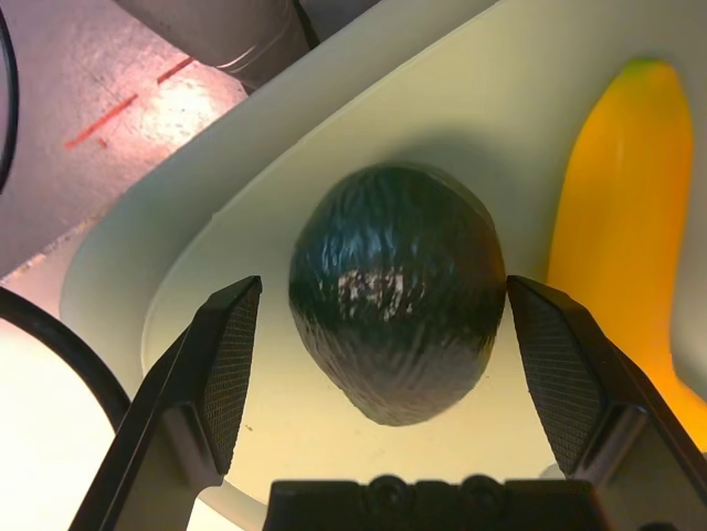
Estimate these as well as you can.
What's the distance from my viewpoint to pixel (108, 133), in centimeters? about 83.3 cm
Estimate how far pixel (108, 133) lies from pixel (133, 158) in the physical scene. (in centimeters) about 6.2 cm
between pixel (467, 424) and pixel (133, 158) which is further from camera pixel (133, 158)
What depth does the camera see pixel (583, 384) at, in centimeters? about 8.0 cm
How much distance separates the camera from pixel (677, 461), in centimeters? about 6.5 cm
